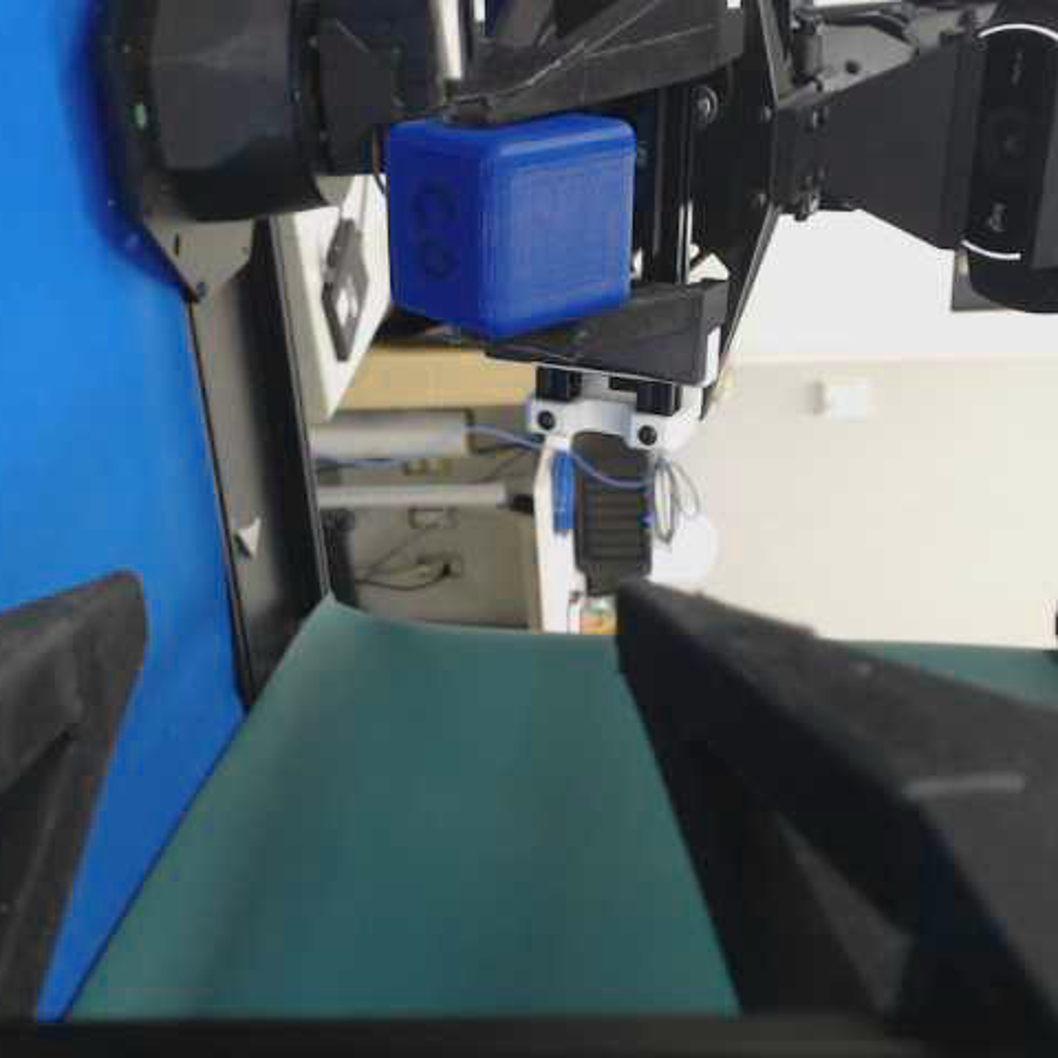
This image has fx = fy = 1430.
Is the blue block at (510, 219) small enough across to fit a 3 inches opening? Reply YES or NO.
YES
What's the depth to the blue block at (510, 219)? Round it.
0.29 metres
